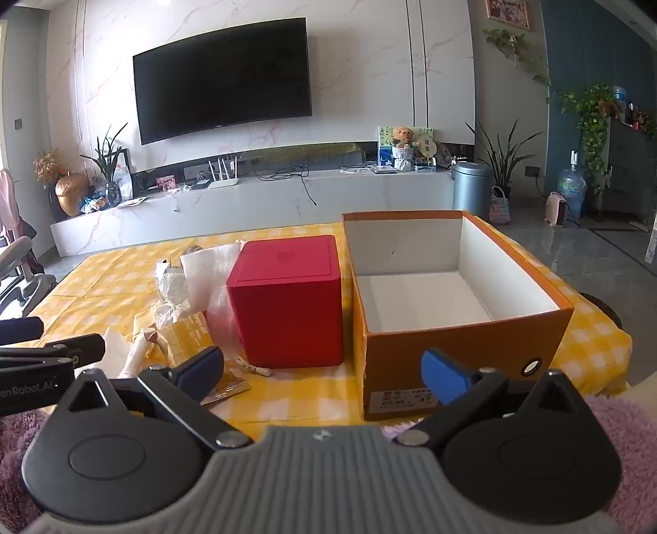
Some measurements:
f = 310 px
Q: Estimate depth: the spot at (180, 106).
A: approximately 5.3 feet
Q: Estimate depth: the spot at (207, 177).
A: approximately 6.3 feet
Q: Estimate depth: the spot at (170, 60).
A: approximately 4.7 feet
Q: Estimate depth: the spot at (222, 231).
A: approximately 6.2 feet
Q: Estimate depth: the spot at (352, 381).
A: approximately 1.1 feet
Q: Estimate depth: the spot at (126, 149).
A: approximately 5.8 feet
